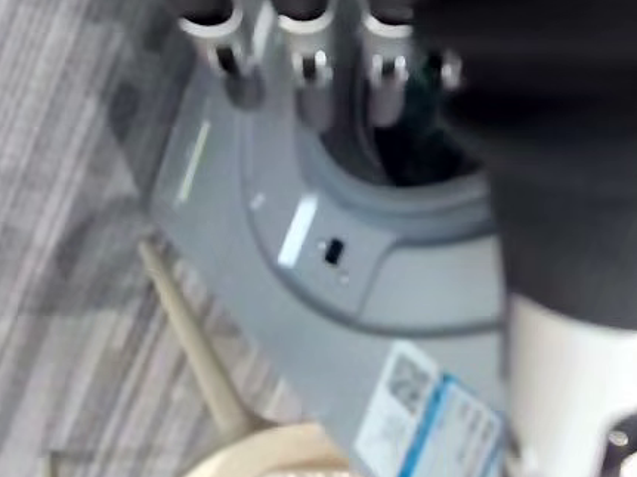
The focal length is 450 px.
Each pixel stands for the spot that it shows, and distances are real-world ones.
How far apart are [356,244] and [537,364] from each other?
0.737ft

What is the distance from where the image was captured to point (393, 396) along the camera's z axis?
227 mm

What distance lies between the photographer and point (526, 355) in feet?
0.219

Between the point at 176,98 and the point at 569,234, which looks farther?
the point at 176,98

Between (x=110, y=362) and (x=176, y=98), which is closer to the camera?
(x=176, y=98)

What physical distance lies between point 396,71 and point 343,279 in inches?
6.25

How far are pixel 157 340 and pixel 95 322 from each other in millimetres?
93

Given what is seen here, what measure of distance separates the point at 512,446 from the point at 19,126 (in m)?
0.627

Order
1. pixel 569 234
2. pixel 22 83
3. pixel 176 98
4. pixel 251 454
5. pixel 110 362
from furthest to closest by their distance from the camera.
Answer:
1. pixel 110 362
2. pixel 176 98
3. pixel 22 83
4. pixel 251 454
5. pixel 569 234

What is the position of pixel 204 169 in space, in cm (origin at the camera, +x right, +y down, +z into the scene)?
(-13.4, -8.4, 54.1)

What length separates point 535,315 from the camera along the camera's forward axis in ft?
0.203

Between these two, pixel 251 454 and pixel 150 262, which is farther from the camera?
pixel 150 262

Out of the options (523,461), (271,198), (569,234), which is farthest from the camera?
(271,198)

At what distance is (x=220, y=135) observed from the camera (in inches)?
20.48

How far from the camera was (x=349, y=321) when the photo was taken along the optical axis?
0.892ft

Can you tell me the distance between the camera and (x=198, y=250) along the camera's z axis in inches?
19.98

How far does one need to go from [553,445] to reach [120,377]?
745 mm

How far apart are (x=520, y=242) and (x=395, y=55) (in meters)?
0.111

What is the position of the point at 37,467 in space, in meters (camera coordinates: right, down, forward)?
(-0.401, 0.328, 0.704)

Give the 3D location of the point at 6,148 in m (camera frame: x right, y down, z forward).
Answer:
(-0.361, -0.107, 0.551)

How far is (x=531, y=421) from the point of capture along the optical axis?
7.1cm

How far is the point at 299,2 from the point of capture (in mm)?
120

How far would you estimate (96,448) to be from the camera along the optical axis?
73.5 centimetres
